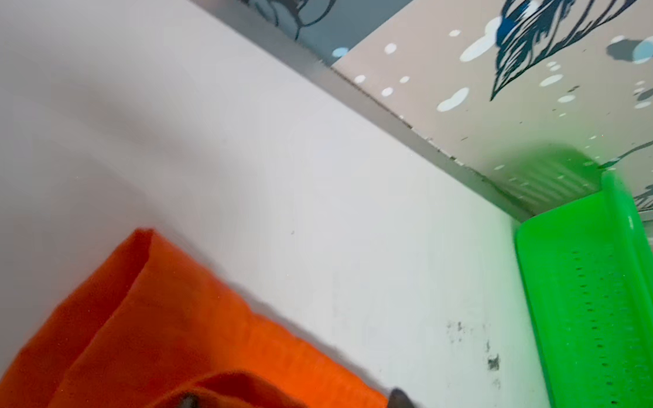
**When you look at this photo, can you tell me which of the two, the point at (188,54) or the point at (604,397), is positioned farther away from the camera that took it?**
the point at (604,397)

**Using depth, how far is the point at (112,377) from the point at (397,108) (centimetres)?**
27.9 centimetres

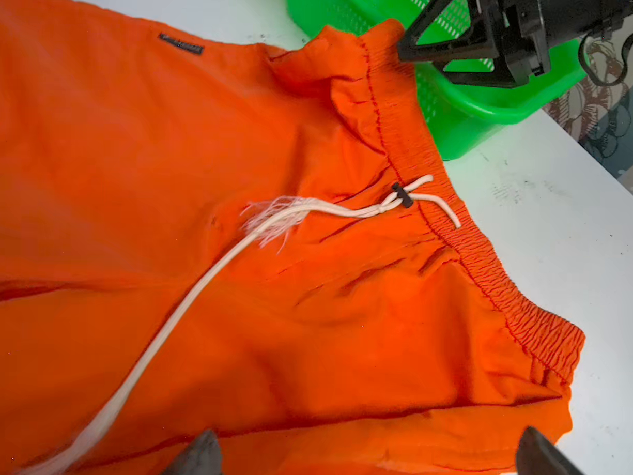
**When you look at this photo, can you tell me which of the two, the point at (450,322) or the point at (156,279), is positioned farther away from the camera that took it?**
the point at (450,322)

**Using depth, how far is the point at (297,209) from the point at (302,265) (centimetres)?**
3.9 centimetres

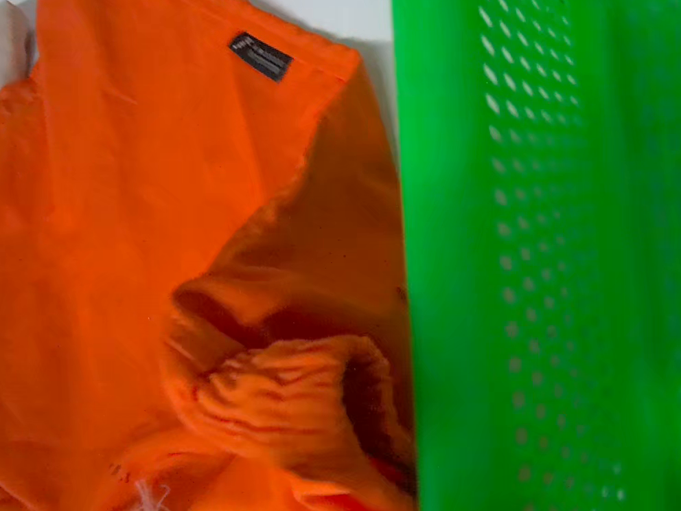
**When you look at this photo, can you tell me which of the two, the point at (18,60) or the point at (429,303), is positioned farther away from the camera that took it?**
the point at (18,60)

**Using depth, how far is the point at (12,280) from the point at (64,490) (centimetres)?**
13.9 centimetres

